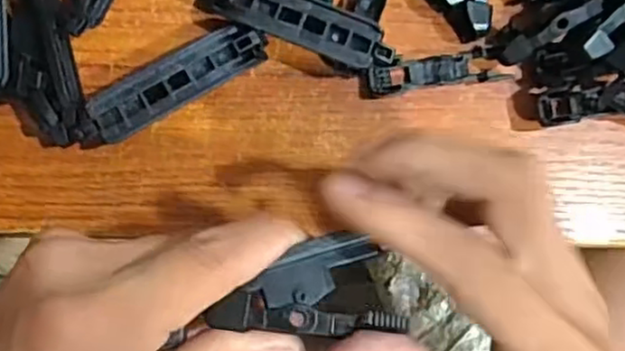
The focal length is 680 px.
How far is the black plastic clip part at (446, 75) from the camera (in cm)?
26.5
